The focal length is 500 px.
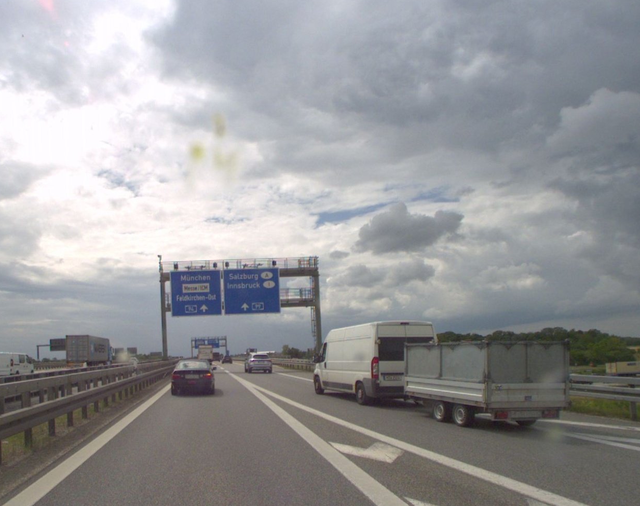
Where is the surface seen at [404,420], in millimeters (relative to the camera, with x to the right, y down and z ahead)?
(1849, 3676, 11466)

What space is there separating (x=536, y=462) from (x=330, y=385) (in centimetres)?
1084

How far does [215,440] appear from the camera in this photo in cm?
817

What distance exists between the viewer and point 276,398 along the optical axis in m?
16.6

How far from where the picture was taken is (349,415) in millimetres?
12078

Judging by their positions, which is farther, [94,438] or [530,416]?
[530,416]

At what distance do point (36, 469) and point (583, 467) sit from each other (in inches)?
288

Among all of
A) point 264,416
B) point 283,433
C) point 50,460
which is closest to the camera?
point 50,460

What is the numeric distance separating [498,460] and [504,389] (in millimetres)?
2638

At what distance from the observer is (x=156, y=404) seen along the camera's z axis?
14435 mm

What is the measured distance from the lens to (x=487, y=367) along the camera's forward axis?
33.9 ft

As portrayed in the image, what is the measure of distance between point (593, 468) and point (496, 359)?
3174mm

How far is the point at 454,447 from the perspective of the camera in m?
8.18

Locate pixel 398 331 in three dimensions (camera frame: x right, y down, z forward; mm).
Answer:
(2073, 2115, 14342)

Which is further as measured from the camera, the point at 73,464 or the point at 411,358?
the point at 411,358

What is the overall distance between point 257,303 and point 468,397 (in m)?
37.1

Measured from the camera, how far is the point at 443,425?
10.8m

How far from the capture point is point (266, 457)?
697 cm

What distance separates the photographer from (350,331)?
647 inches

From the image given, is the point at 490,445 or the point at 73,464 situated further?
the point at 490,445

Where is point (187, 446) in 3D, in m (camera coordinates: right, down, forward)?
(-2.11, 3.05, 7.62)

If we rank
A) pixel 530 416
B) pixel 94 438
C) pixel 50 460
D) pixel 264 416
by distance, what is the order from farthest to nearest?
pixel 264 416
pixel 530 416
pixel 94 438
pixel 50 460

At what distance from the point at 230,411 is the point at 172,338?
34363mm
